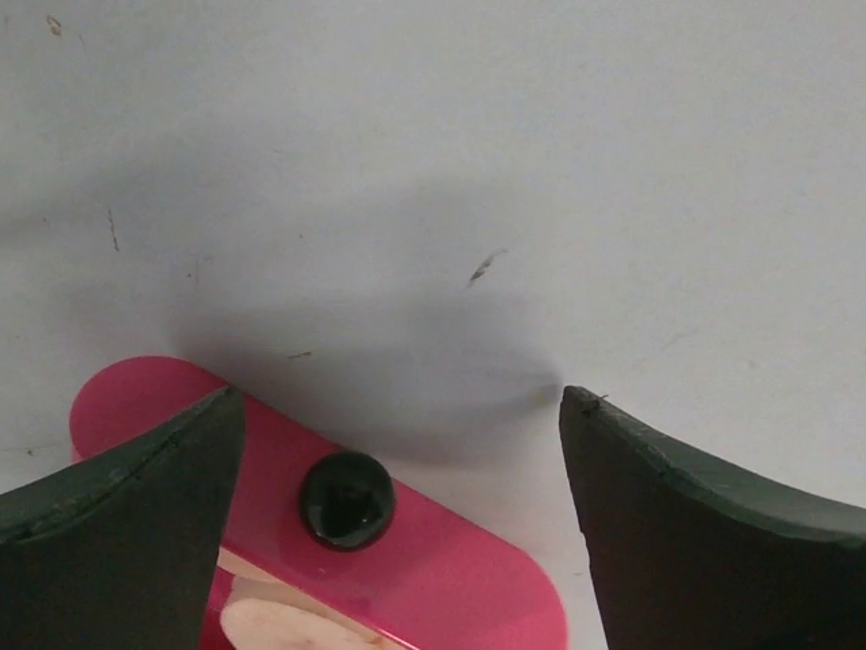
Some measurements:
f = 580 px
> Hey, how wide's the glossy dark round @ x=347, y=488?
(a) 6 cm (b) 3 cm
b
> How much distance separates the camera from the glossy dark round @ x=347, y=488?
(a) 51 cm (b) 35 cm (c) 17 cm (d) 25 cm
c
